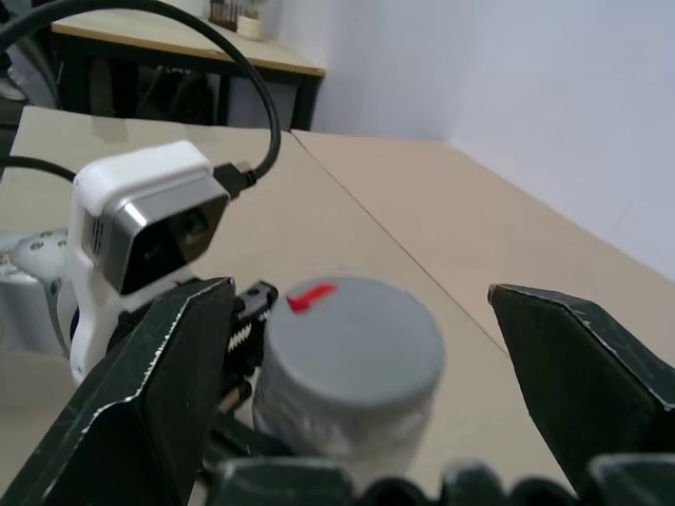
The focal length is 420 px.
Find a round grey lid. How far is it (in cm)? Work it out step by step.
Location: (354, 343)
Edges: (267, 333), (443, 351)
Size in pixels = sqrt((443 - 267)^2 + (351 - 333)^2) = 177 px
True size: about 5.0 cm
Depth = focal length * true size / size in pixels = 420 * 5.0 / 177 = 11.9 cm
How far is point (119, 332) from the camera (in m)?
0.161
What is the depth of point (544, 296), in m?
0.083
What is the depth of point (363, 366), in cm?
11.0
